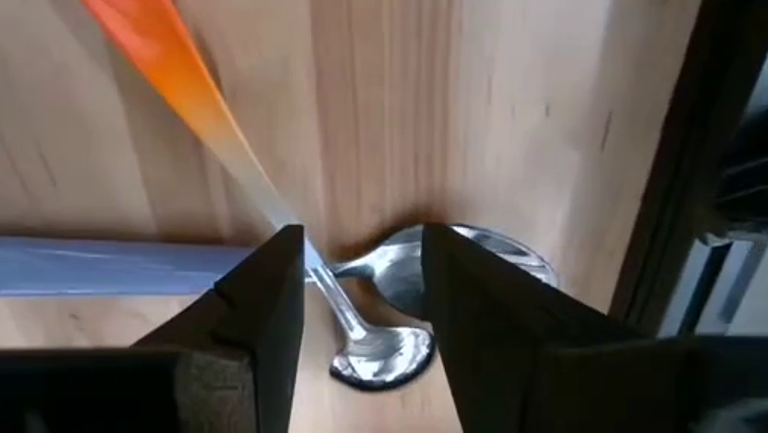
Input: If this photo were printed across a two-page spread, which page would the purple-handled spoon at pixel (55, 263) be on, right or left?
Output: left
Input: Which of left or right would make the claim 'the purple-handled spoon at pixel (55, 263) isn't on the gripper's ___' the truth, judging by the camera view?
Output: right
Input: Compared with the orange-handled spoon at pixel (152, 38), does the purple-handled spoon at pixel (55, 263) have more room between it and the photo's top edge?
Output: yes
